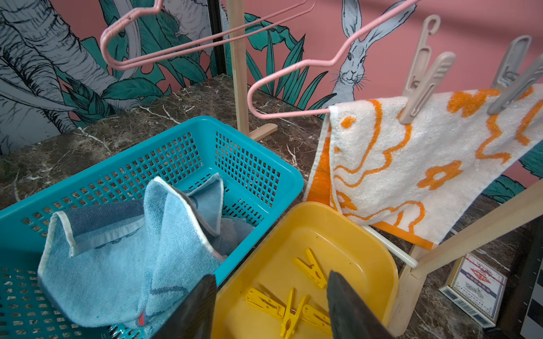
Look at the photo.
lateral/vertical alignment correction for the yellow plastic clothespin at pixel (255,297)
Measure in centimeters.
Left: 2.0 cm / down: 16.7 cm.
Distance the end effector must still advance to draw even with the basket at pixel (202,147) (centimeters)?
32.4 cm.
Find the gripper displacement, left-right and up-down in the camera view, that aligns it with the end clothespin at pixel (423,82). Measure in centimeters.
Right: 12.8 cm / up: 8.1 cm.
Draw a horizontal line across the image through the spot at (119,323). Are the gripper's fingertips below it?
No.
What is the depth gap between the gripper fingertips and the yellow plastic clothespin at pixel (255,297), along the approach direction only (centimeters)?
9.9 cm.
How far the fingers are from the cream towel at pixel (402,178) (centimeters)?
21.9 cm.
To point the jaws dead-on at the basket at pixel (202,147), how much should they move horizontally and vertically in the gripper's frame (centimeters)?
Left: 14.6 cm / down: 4.6 cm.
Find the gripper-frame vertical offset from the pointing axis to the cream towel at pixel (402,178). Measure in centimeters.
Down: 2.0 cm.
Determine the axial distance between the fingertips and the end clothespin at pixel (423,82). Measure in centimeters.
11.3 cm.
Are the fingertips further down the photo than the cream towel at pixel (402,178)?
Yes.
